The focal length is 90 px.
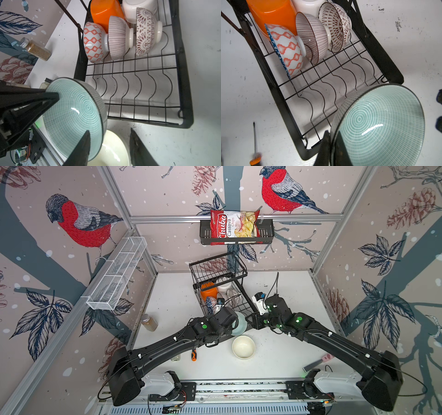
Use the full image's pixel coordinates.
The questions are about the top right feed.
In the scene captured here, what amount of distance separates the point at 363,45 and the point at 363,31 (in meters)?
0.040

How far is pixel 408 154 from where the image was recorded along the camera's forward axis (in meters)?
0.114

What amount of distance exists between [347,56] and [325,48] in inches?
4.21

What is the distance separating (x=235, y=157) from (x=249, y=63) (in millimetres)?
217

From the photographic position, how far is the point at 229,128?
22.6 centimetres

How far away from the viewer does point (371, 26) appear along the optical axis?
0.351 meters

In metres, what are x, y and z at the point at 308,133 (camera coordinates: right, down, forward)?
(-0.058, 0.120, 0.242)

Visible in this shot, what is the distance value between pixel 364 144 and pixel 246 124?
276mm

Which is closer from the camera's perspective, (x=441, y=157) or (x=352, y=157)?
(x=352, y=157)

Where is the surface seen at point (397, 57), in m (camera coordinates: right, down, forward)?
(0.236, -0.085, 0.332)

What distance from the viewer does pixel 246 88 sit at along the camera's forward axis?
0.250m

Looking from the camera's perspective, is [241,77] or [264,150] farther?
[241,77]

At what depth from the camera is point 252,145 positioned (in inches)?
8.82

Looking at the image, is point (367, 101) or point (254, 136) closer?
point (367, 101)

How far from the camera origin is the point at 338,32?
11.02 inches

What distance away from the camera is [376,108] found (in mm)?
132

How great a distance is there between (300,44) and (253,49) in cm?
9.0

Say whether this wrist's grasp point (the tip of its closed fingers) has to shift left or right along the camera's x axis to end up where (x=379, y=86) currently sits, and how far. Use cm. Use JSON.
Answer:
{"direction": "right", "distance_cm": 4.6}

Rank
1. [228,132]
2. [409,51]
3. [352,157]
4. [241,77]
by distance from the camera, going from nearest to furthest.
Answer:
1. [352,157]
2. [228,132]
3. [241,77]
4. [409,51]

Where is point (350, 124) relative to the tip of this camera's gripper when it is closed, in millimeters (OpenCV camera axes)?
(27, 4, 34)

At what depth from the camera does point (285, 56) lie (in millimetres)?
172

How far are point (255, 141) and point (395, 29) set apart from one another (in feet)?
1.839

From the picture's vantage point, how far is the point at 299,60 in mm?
199

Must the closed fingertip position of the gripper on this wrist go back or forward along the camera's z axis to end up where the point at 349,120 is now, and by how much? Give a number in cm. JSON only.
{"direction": "forward", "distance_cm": 3.2}

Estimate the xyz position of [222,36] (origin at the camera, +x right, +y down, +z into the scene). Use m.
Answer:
(-0.324, -0.131, 0.274)

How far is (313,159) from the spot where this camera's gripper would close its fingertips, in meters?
0.192

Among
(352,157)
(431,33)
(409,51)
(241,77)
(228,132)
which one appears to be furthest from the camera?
(431,33)
